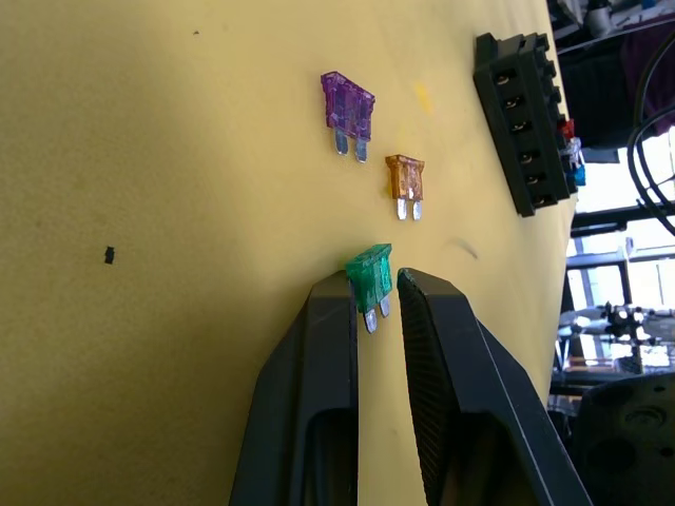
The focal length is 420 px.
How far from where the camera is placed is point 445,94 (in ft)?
0.604

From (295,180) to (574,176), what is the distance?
0.216 m

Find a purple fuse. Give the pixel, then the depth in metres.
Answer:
(349, 104), 0.111 metres

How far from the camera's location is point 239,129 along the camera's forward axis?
0.085m

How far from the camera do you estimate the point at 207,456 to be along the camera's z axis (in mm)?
70

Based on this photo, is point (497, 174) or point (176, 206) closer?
point (176, 206)

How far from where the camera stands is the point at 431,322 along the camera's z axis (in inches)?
2.84

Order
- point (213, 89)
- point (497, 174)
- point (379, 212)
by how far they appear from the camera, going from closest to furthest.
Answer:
point (213, 89) → point (379, 212) → point (497, 174)

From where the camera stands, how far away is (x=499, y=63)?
0.214 metres

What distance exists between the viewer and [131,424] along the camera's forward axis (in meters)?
0.063

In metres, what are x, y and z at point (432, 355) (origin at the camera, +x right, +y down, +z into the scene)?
(0.016, 0.017, 0.068)

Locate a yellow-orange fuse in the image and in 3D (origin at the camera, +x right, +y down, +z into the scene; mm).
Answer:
[405, 178], at (22, -23, 135)

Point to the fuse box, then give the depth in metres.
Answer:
[522, 127], 0.230 metres

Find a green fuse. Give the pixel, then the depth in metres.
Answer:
[370,277], 0.098 metres

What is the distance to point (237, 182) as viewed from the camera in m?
0.083

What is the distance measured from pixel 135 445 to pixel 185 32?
0.241 feet

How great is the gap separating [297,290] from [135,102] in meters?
0.048

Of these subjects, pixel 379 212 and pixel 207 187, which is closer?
pixel 207 187

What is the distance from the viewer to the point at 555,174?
0.240m

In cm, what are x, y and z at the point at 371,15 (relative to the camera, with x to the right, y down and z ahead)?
(1.1, -7.9, 13.7)
